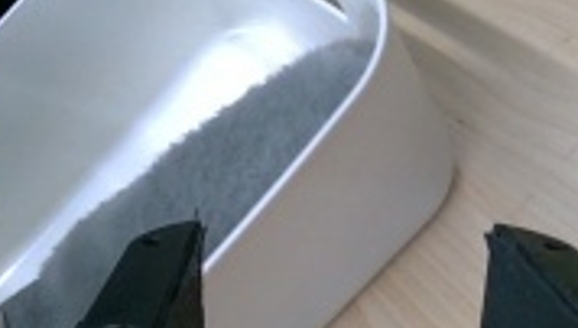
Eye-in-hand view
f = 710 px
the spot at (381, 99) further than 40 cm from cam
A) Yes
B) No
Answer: B
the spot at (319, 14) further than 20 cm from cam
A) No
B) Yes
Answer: B
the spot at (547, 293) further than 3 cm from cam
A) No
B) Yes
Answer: B
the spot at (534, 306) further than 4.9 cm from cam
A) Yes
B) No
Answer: A
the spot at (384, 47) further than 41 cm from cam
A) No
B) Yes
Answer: A
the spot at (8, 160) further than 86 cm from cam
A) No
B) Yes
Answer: A
